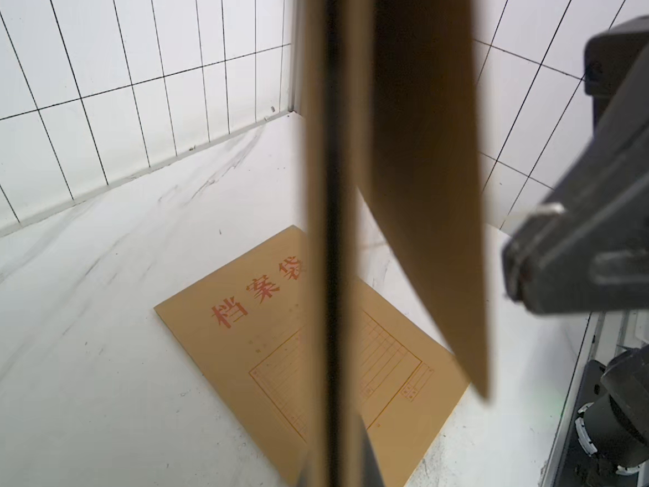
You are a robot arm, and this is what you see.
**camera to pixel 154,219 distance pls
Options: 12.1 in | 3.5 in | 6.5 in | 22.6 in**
22.6 in

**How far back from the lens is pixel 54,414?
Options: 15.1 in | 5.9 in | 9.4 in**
15.1 in

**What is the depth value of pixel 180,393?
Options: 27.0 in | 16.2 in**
16.2 in

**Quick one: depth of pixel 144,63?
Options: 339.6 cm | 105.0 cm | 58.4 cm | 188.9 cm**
58.4 cm

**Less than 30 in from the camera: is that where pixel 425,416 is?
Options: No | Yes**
Yes

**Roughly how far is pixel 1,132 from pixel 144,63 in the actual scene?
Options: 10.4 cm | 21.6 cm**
21.6 cm

